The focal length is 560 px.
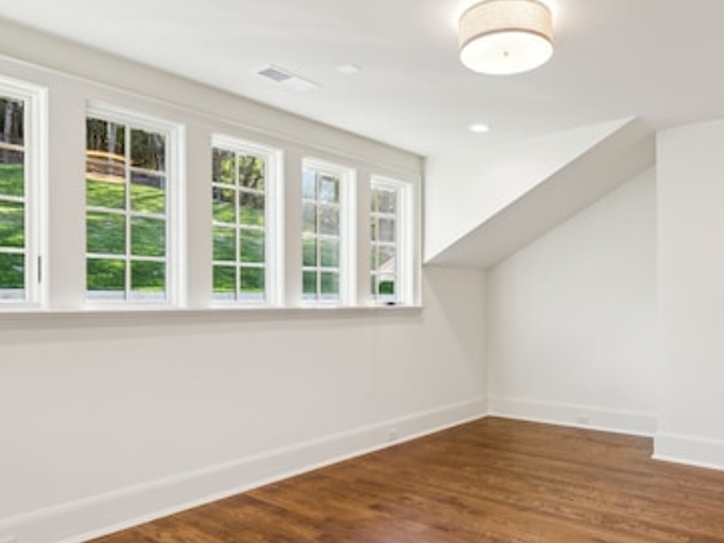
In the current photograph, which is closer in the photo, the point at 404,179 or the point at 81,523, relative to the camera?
the point at 81,523

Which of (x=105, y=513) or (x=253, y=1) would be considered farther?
(x=105, y=513)

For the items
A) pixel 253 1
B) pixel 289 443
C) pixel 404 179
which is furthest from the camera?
pixel 404 179

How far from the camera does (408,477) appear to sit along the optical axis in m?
3.92

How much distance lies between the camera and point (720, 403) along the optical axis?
12.2ft

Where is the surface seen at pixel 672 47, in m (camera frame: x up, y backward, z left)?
(1.20, -2.77, -1.66)

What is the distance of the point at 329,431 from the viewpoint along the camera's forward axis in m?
4.40

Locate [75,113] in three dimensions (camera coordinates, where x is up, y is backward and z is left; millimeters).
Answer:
(831, -3340, 1476)

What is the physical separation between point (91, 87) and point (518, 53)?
2320mm

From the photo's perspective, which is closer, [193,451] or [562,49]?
[562,49]

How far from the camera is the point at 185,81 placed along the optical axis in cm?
378

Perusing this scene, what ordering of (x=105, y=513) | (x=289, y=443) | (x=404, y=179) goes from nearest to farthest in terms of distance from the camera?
(x=105, y=513) → (x=289, y=443) → (x=404, y=179)

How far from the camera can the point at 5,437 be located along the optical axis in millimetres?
3024

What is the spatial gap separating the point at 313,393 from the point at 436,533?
164 cm

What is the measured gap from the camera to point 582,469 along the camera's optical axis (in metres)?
3.90

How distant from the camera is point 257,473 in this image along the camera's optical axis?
3931 mm

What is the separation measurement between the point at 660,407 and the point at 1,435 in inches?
166

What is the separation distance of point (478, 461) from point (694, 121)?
3111 mm

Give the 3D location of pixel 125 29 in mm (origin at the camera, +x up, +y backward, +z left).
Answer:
(1209, -3129, 1143)

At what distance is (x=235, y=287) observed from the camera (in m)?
4.10

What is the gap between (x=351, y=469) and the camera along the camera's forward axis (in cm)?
417

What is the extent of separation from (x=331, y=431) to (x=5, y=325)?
2236 millimetres

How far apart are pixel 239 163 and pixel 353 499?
2.44 metres
